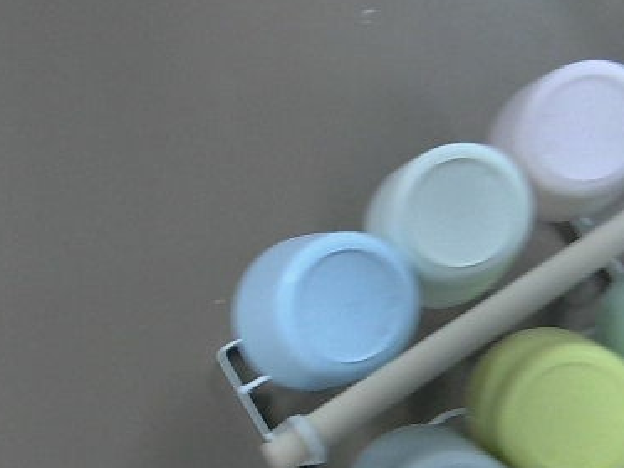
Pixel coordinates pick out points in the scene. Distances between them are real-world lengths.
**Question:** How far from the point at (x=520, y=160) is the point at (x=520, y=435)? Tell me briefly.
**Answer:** Around 0.119 m, point to point.

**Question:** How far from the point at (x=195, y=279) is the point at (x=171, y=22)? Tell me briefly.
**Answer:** Around 0.166 m, point to point.

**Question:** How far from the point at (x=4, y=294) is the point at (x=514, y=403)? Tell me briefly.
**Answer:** Around 0.296 m, point to point.

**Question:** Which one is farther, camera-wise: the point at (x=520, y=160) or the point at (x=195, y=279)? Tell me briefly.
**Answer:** The point at (x=195, y=279) lies farther out.

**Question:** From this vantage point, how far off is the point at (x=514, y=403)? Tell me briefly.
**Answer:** It's roughly 0.301 m from the lens.

